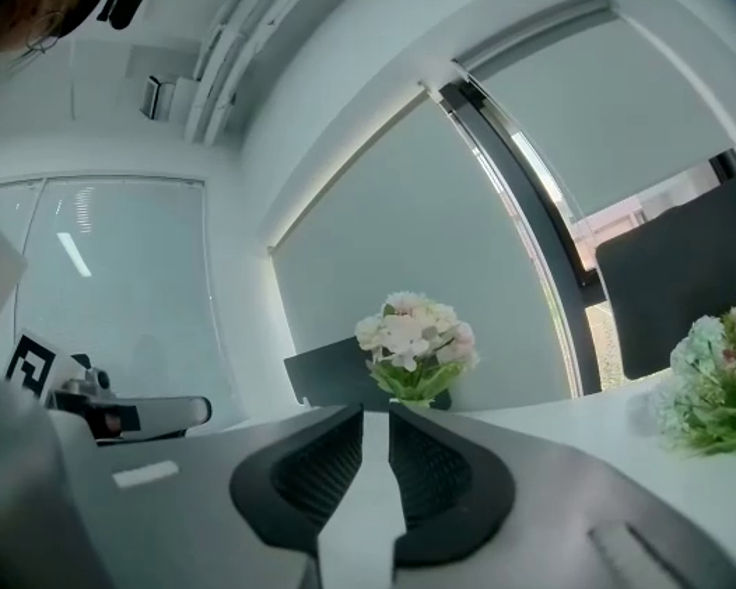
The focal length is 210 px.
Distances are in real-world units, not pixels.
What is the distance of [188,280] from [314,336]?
79.6 cm

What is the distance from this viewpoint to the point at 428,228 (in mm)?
615

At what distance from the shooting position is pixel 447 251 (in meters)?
0.583

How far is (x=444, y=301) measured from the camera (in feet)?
1.967

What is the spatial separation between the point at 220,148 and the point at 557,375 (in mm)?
2377

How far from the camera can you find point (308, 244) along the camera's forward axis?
1.039 meters

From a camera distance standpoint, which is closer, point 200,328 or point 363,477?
point 363,477

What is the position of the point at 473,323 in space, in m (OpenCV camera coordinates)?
(0.293, 0.081, 0.544)

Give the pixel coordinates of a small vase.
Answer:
(412,403)

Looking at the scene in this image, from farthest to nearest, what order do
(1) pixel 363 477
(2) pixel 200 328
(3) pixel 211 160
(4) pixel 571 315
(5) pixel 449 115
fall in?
(3) pixel 211 160 > (2) pixel 200 328 > (5) pixel 449 115 > (4) pixel 571 315 > (1) pixel 363 477

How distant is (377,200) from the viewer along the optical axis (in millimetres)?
736

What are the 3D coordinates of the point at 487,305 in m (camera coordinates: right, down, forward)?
(0.320, 0.029, 0.517)

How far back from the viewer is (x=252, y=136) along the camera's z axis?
125.3cm

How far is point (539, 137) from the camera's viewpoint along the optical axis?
40.2 centimetres

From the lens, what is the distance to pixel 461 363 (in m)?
0.253

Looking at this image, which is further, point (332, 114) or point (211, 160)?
point (211, 160)

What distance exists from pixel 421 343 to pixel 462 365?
0.290ft

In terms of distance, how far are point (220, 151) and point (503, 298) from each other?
2112 millimetres
